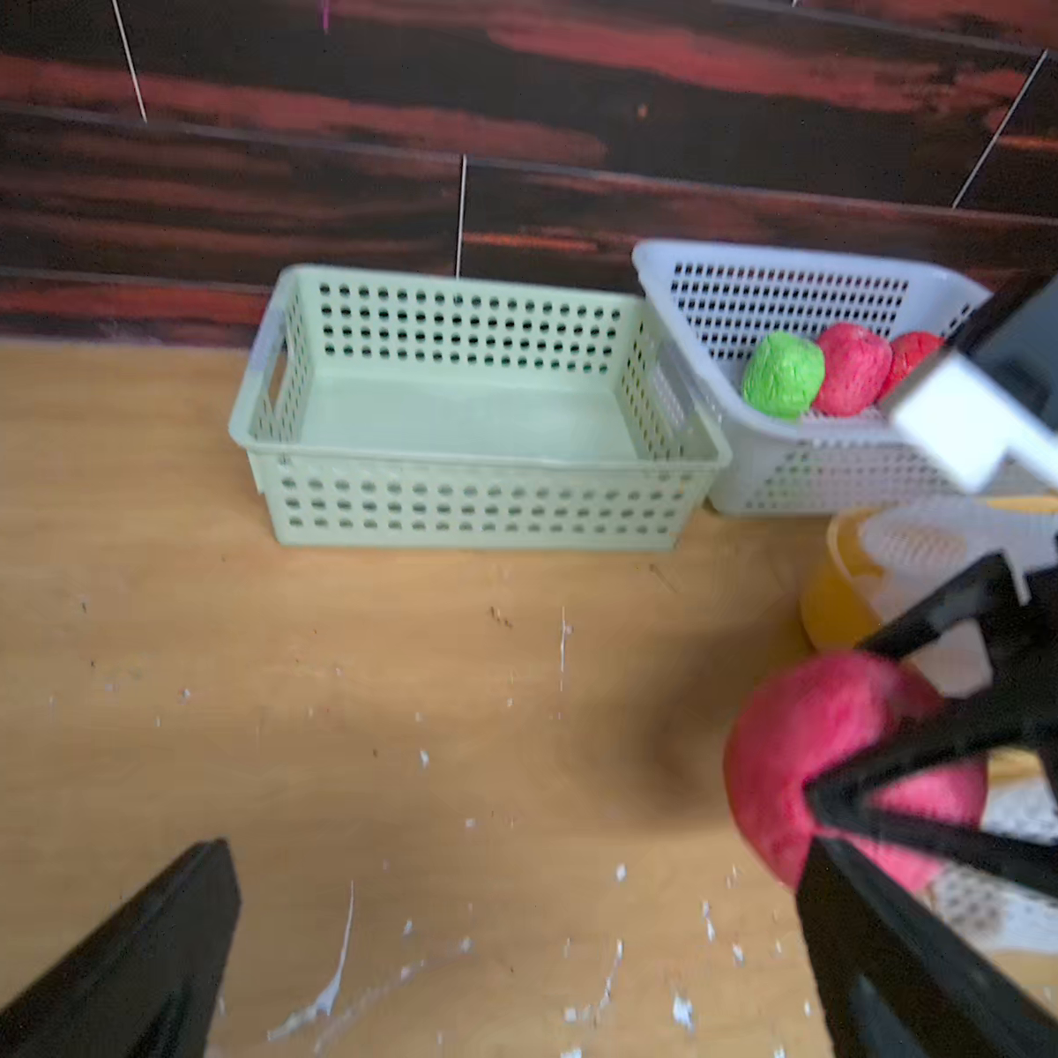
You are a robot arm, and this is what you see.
Q1. Which way should the white basket @ column 823, row 465 slide to get closer to the centre of the photo, left or right?
A1. left

Q2. Which side of the image centre is crowded by the white basket @ column 823, row 465, right or left?
A2. right

